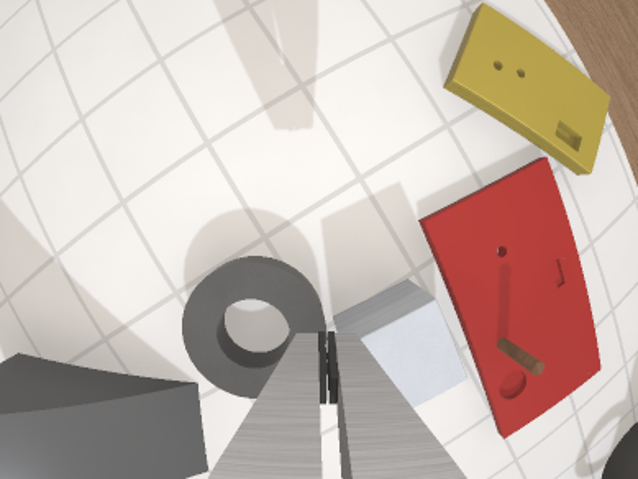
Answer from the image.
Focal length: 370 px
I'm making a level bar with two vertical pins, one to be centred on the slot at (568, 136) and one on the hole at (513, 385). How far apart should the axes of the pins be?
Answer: 5.4in.
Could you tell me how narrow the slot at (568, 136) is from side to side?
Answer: 0.4in.
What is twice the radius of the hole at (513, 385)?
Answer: 0.7in.
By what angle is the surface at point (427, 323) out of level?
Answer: 0 deg.
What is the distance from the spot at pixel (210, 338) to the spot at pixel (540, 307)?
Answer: 6.5in.
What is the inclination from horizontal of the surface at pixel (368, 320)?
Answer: 90 deg.
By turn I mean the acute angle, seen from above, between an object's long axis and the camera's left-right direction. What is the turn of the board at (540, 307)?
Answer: 65 deg.
